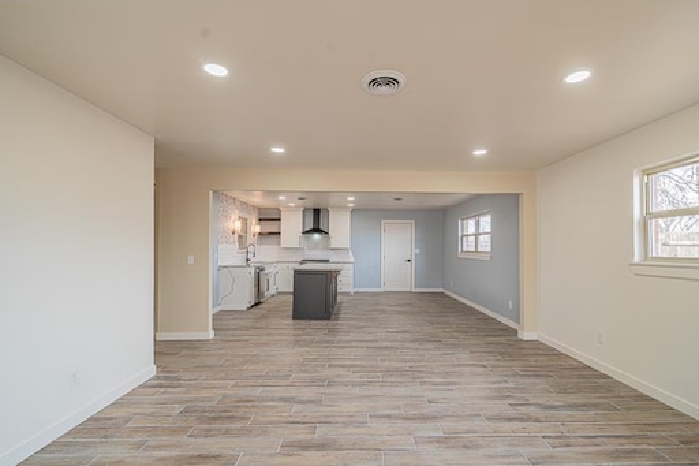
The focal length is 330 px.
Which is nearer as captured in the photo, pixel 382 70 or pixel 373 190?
pixel 382 70

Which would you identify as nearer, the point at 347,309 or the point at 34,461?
the point at 34,461

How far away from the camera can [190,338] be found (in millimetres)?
4700

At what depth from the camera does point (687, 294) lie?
2.54 meters

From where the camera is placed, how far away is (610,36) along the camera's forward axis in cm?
169

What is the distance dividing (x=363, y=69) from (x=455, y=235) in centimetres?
712

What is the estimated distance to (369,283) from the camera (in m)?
9.61

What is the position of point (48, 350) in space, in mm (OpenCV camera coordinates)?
(-2008, 794, 2291)

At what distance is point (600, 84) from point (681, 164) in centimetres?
133

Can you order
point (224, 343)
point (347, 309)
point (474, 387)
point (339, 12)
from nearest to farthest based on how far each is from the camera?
point (339, 12)
point (474, 387)
point (224, 343)
point (347, 309)

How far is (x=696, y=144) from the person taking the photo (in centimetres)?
252

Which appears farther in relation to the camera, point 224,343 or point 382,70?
point 224,343

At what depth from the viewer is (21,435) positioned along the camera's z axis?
82.2 inches

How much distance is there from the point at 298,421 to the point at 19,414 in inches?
67.3

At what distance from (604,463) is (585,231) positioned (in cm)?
254

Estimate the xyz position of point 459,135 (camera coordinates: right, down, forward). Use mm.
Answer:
(1084, -937, 3256)

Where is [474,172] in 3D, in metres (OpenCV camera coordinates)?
(1.82, -0.85, 4.79)

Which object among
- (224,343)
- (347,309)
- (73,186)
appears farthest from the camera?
(347,309)

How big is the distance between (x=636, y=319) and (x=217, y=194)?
6.49 metres

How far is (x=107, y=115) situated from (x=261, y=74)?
5.40 ft

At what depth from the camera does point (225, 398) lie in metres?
2.90

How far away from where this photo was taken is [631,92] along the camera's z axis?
2299mm

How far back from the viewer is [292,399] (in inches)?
113
